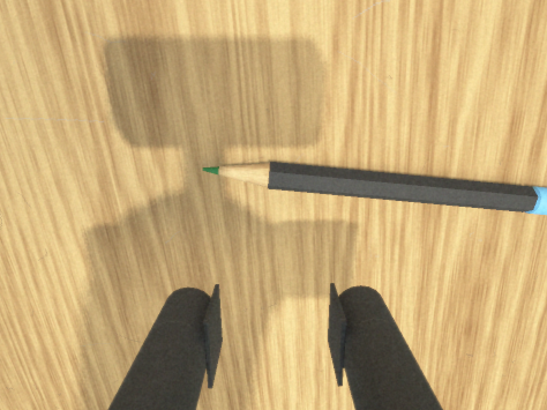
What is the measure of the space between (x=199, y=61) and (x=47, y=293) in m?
0.118

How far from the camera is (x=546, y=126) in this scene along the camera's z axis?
127mm

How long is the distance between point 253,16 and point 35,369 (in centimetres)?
18.3

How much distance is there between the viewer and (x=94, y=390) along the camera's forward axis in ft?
0.562

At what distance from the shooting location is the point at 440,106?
12.5cm

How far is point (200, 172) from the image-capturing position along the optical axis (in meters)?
0.133

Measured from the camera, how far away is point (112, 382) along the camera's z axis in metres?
0.169

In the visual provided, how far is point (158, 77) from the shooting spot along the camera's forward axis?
0.399 ft

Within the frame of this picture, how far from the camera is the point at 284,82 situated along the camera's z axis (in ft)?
0.400

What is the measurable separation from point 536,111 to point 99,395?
22.8 centimetres

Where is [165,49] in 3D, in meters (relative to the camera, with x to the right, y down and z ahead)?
(-0.036, -0.053, 0.118)

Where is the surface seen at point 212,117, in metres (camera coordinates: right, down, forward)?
(-0.022, -0.032, 0.126)

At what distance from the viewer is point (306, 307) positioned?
155 millimetres

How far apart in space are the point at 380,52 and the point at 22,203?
0.477 feet

